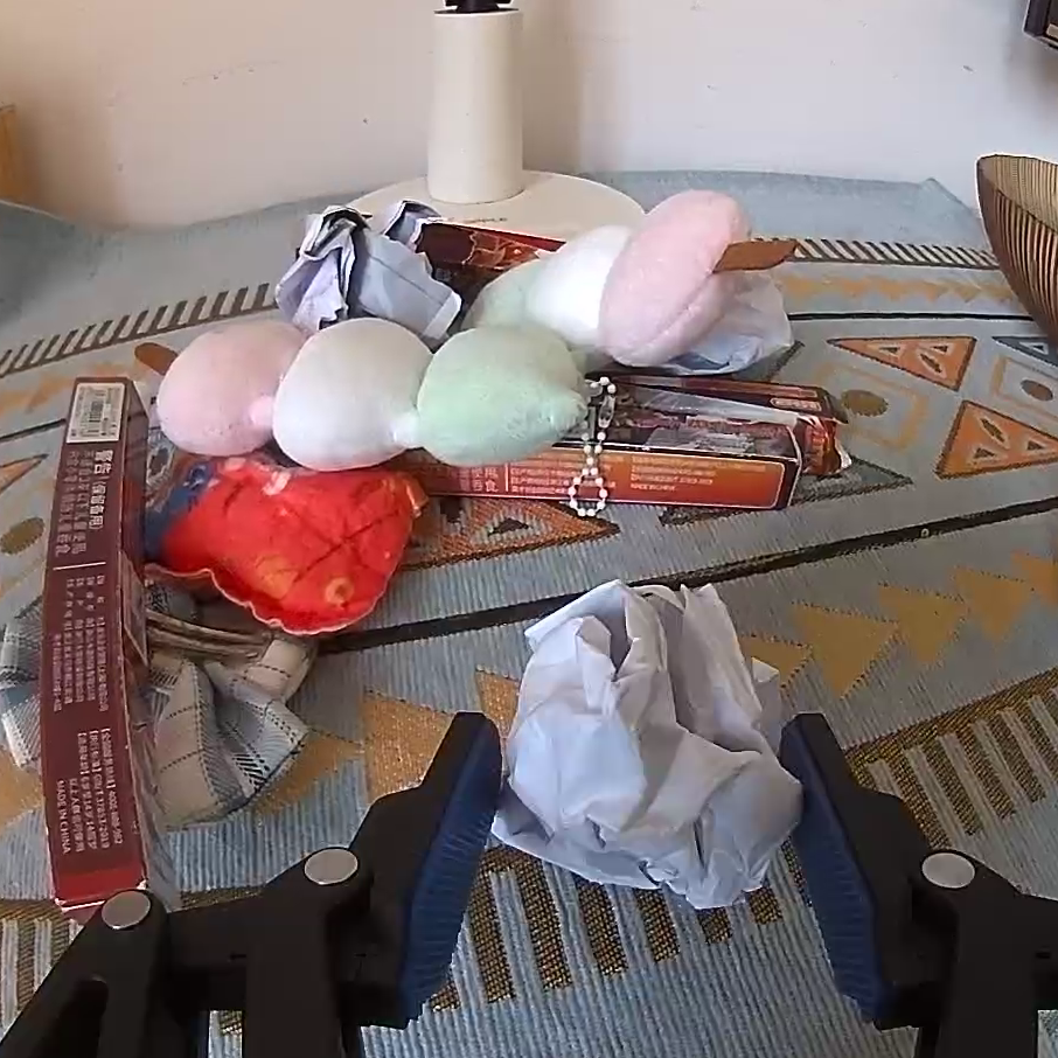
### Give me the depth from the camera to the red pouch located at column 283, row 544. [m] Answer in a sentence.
The red pouch located at column 283, row 544 sits 0.154m from the camera.

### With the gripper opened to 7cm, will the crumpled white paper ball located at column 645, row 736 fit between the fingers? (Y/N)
Y

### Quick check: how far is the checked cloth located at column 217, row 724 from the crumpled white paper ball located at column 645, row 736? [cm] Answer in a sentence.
The actual distance between the checked cloth located at column 217, row 724 and the crumpled white paper ball located at column 645, row 736 is close to 9.5cm.

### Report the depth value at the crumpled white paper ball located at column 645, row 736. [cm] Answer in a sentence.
The distance between the lens and the crumpled white paper ball located at column 645, row 736 is 9.6cm.

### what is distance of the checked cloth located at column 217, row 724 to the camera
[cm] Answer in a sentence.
The camera is separated from the checked cloth located at column 217, row 724 by 12.9cm.

